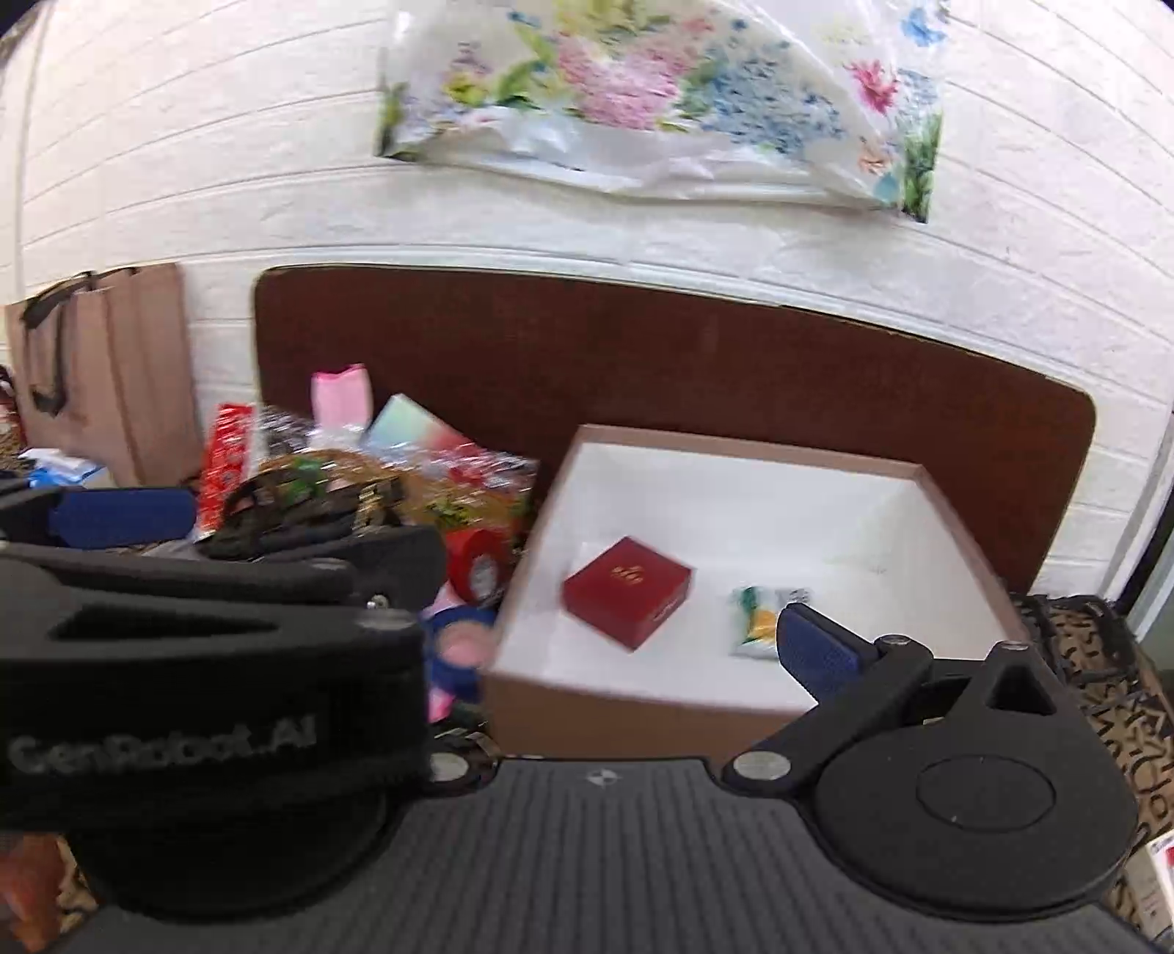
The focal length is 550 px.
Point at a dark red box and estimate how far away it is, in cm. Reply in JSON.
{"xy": [628, 591], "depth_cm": 40.4}
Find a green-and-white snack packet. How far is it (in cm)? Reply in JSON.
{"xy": [756, 624], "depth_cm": 38.9}
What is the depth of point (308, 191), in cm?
41.8
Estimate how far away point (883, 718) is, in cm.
6.7
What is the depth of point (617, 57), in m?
0.32
